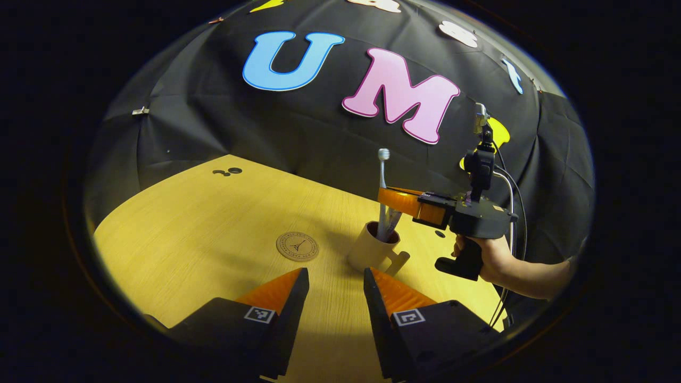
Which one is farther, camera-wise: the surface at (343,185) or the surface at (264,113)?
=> the surface at (343,185)
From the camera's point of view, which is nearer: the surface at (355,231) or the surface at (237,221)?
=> the surface at (237,221)
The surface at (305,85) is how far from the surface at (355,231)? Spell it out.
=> fifty-three centimetres
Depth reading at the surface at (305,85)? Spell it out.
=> forty-two centimetres
